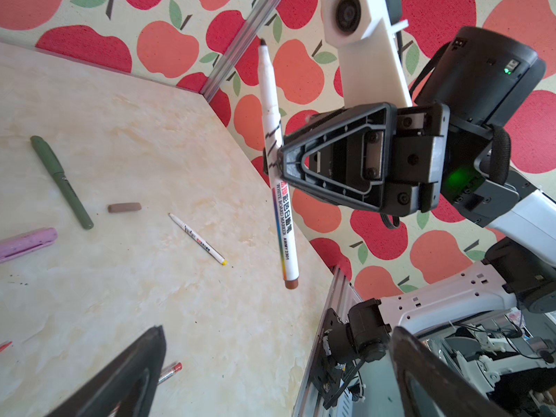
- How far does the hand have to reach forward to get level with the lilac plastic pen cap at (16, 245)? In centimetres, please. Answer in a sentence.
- The fingertips would draw level with the lilac plastic pen cap at (16, 245) after a forward move of 13.5 centimetres.
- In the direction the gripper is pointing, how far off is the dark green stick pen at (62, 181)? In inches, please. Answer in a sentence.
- The forward offset of the dark green stick pen at (62, 181) from the gripper's fingertips along the approach axis is 8.9 inches.
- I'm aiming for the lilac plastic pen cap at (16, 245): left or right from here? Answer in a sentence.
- To grasp the lilac plastic pen cap at (16, 245), the jaws have to slide left.
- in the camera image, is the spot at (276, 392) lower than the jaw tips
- Yes.
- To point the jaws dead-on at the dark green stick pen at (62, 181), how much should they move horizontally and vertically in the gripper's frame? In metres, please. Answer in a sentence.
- Move the gripper 0.275 metres to the left and 0.024 metres down.
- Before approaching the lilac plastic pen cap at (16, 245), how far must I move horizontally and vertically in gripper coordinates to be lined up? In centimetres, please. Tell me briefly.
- Go 26.1 centimetres to the left and 5.4 centimetres down.
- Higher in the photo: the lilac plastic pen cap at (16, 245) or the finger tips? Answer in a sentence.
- The lilac plastic pen cap at (16, 245) is higher in the photo.
